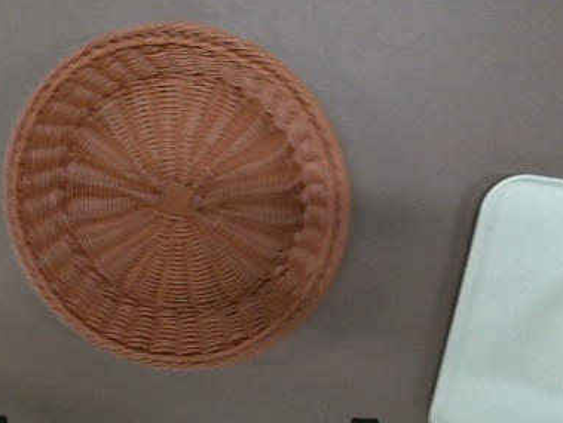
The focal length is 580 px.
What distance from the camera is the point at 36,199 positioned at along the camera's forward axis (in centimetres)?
49.6

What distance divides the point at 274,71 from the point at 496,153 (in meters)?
0.21

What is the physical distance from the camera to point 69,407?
0.58m

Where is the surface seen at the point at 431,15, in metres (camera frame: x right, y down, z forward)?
(0.121, -0.160, 0.493)

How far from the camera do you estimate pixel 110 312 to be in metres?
0.52

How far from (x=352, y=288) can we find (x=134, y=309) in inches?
8.07

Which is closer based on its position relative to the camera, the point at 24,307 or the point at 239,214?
the point at 239,214

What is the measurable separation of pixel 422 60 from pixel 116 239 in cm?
31.1

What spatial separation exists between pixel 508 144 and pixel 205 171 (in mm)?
259

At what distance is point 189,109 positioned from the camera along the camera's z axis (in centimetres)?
49.8

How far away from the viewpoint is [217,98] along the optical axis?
495mm

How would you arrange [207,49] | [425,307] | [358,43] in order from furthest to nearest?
[425,307] > [358,43] > [207,49]

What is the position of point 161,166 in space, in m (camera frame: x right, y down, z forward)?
(-0.108, -0.040, 0.509)

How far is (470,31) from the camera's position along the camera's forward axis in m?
0.49

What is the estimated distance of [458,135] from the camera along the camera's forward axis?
510mm

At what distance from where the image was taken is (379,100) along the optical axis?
50.6 centimetres

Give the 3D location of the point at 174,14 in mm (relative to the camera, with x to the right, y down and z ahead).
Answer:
(-93, -169, 497)

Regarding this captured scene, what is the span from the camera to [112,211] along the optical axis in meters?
0.52

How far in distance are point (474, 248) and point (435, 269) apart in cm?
3.8

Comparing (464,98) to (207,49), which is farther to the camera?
(464,98)

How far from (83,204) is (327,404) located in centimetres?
30.5

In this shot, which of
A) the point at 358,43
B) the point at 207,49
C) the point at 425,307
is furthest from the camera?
the point at 425,307

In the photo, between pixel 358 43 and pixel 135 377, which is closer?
pixel 358 43
